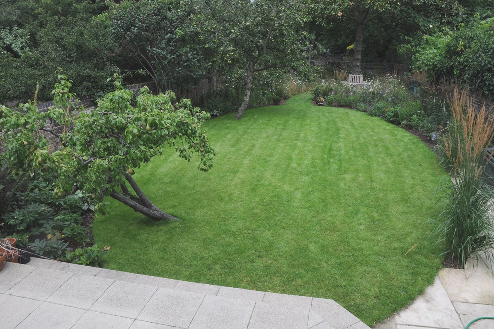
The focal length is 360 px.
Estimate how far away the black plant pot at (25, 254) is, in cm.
383.8
